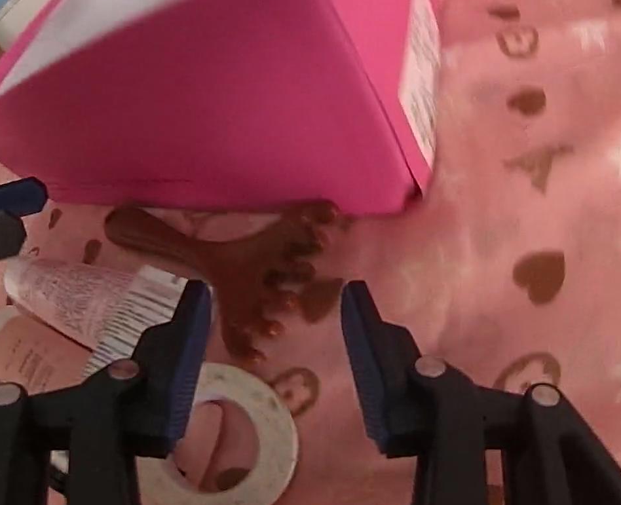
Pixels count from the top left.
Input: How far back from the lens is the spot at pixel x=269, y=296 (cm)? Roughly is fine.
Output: 15 centimeters
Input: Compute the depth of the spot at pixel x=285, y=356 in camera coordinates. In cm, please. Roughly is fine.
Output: 14 centimeters
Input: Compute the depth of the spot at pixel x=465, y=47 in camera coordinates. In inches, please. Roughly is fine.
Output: 7 inches
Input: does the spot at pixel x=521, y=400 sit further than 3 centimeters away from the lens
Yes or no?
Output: yes
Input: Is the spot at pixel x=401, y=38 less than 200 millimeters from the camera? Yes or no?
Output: yes
